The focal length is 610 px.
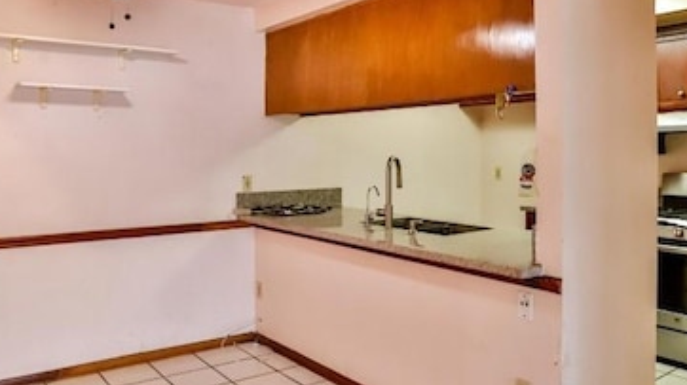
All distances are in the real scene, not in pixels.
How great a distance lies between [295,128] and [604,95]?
7.67 feet

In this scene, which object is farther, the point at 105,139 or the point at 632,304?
the point at 105,139

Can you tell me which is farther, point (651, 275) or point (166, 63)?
point (166, 63)

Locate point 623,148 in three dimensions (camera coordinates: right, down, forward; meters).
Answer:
(1.18, -0.19, 2.60)

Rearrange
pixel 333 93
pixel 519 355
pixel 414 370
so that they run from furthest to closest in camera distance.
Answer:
pixel 333 93 > pixel 414 370 > pixel 519 355

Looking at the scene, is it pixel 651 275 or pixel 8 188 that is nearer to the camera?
pixel 651 275

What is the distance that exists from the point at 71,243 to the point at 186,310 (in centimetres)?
85

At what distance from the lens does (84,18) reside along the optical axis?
3523 millimetres

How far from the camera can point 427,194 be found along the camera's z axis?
4905 mm

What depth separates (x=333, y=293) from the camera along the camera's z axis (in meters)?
3.53

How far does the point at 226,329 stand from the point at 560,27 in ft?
9.50

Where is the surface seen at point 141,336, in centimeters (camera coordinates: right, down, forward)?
(-124, 88, 382)

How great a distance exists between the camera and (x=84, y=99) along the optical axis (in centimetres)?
356

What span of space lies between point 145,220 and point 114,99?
2.52 feet

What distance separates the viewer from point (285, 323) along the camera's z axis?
395 centimetres

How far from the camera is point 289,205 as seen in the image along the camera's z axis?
4.35 meters

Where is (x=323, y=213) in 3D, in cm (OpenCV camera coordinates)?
(-14, 14, 420)

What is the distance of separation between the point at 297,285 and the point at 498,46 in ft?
6.51

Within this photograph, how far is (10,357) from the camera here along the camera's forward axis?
342cm

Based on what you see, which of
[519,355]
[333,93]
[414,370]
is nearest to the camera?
[519,355]

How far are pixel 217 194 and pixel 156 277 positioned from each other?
2.14 ft

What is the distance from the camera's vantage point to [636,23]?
8.64 feet

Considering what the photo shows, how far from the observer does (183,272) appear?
3.97 meters
